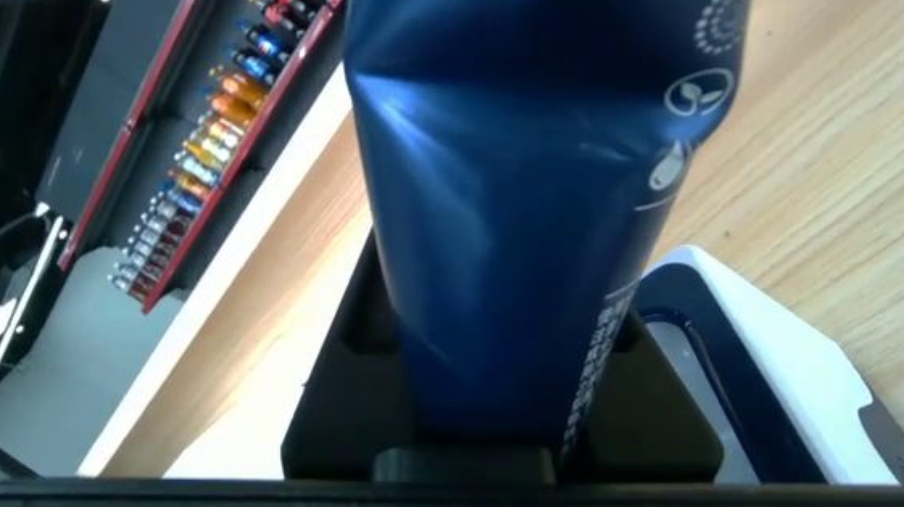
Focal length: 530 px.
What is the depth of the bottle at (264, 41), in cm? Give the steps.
Actual size: about 20.1 cm
Opposite edges: (243, 20), (285, 62)
Apparent size = sqrt((285 - 243)^2 + (62 - 20)^2) = 59 px
Depth = focal length * actual size / apparent size = 530 * 20.1 / 59 = 180.6 cm
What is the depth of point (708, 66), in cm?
4.8
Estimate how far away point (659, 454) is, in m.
0.07
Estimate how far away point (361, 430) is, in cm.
6.9
